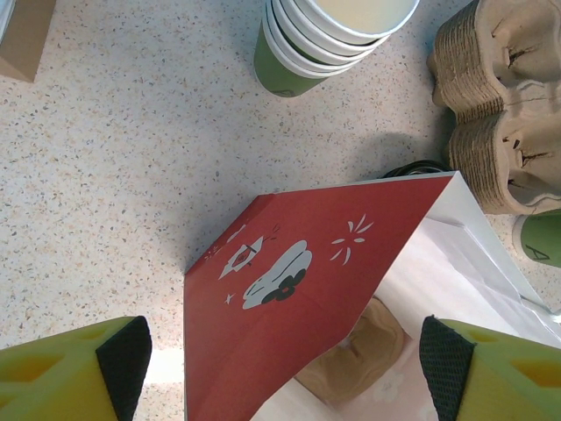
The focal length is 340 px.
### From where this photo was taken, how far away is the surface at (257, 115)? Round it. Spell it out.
fourteen inches

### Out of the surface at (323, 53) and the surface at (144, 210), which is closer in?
the surface at (323, 53)

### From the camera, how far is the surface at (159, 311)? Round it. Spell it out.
thirteen inches

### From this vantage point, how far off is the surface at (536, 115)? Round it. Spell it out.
thirteen inches

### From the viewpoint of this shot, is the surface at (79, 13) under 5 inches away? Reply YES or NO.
NO

